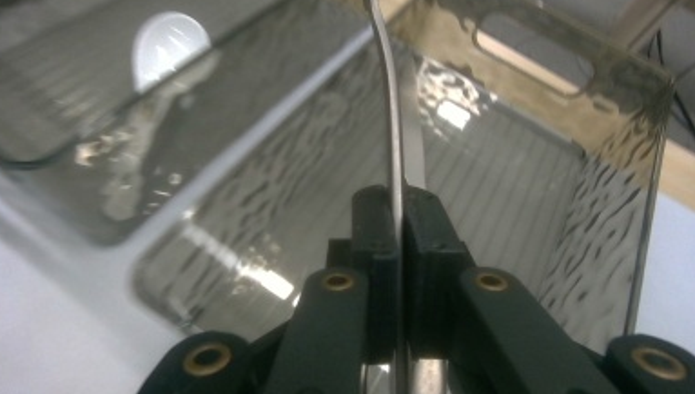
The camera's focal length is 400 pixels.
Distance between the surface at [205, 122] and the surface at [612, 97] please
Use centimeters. 25.5 cm.
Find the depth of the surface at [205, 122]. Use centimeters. 20.3 cm.
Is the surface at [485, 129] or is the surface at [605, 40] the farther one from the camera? The surface at [485, 129].
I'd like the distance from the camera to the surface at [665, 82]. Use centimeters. 23.2 cm.
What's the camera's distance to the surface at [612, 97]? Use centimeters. 25.5 cm.
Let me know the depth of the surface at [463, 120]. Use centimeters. 28.7 cm.
